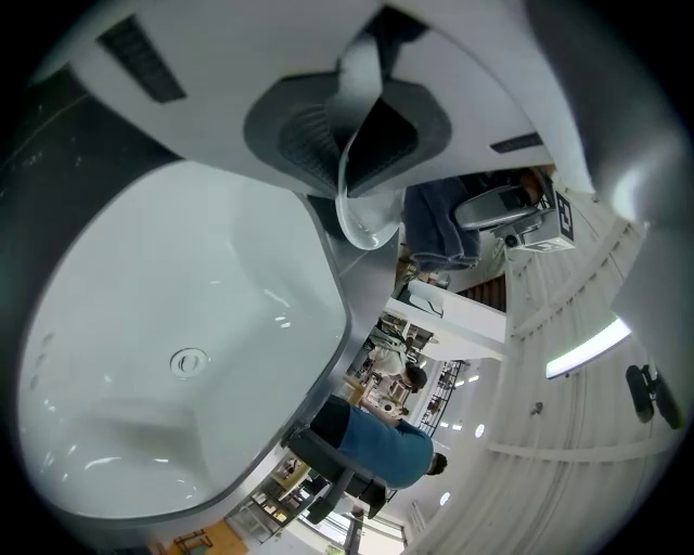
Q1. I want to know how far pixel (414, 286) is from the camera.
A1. about 3.56 m

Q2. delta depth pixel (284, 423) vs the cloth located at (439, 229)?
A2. about 0.06 m

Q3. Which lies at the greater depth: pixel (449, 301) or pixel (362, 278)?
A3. pixel (449, 301)

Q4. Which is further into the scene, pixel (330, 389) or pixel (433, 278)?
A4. pixel (433, 278)

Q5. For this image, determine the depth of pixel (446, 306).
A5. about 3.20 m

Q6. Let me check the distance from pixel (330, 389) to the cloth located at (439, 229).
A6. about 0.33 m

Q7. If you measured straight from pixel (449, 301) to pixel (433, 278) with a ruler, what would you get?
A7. about 0.85 m

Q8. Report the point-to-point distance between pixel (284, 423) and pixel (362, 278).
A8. about 0.27 m

